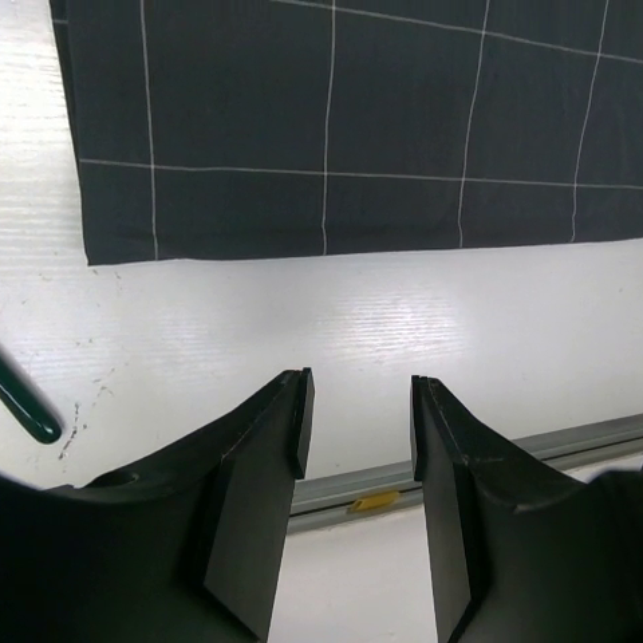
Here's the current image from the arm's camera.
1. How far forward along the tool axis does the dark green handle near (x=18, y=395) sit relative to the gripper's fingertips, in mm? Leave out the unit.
74
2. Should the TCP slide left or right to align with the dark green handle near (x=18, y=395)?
left
